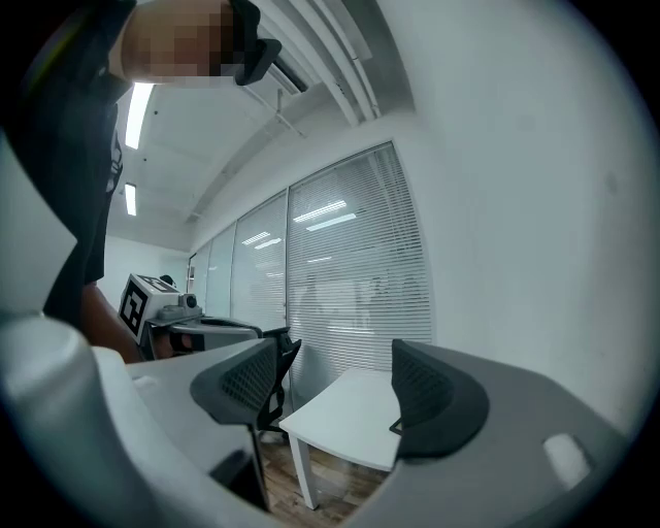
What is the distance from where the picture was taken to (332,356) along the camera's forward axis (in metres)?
1.048

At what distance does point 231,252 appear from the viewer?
6.880 ft

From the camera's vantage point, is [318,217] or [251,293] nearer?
[318,217]

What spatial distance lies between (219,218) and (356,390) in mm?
3404

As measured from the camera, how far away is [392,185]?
1039 mm

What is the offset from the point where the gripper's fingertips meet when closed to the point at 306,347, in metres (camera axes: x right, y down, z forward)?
(-0.181, 0.639, 1.068)

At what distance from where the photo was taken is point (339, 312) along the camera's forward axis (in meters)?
1.085

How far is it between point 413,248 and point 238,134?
281.7 centimetres

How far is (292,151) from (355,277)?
71.97 inches

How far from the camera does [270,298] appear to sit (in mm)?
1476

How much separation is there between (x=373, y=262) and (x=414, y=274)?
0.271 m

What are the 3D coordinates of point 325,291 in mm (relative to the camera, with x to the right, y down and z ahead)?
(-34, 221, 1175)

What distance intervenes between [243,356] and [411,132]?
5.339ft

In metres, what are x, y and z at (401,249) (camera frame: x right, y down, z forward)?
(0.461, -0.086, 0.944)

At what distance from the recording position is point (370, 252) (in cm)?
104.5

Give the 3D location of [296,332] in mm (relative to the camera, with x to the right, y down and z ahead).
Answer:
(-285, 601, 1251)

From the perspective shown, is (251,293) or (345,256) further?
(251,293)

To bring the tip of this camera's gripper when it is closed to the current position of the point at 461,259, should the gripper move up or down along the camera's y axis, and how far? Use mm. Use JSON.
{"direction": "up", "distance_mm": 71}

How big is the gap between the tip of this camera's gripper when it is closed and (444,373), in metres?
0.082

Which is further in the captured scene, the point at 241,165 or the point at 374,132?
the point at 241,165

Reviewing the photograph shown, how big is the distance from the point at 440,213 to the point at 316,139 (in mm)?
1608

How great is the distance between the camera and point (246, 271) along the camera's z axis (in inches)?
70.05

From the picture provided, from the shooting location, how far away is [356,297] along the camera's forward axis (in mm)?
1045

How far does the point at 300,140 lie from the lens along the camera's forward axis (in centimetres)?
171.2

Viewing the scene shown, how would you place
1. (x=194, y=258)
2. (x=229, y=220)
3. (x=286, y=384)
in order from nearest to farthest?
1. (x=286, y=384)
2. (x=229, y=220)
3. (x=194, y=258)

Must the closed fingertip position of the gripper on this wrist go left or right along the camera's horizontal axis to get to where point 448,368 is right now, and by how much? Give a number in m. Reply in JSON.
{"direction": "right", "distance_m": 0.054}

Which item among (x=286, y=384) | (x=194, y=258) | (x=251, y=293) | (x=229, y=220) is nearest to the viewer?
(x=286, y=384)
